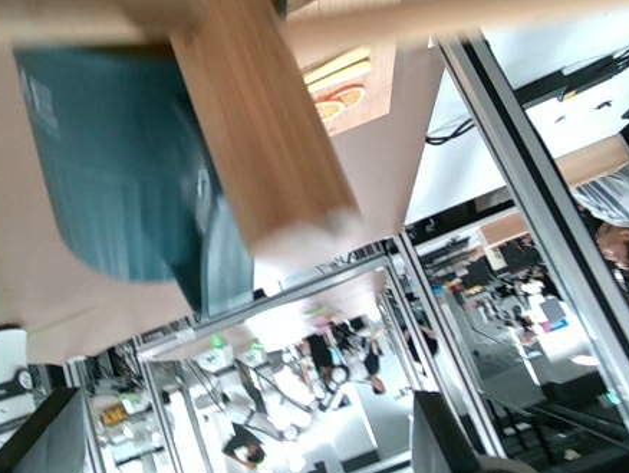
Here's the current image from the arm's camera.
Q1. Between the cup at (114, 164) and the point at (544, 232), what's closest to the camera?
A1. the cup at (114, 164)

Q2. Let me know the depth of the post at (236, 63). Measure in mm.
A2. 110 millimeters

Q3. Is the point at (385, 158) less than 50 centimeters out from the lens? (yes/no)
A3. no

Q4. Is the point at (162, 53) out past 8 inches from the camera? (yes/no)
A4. no

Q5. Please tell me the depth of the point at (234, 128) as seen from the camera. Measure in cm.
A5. 10.8 centimeters

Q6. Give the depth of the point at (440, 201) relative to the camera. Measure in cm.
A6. 166.0 centimeters

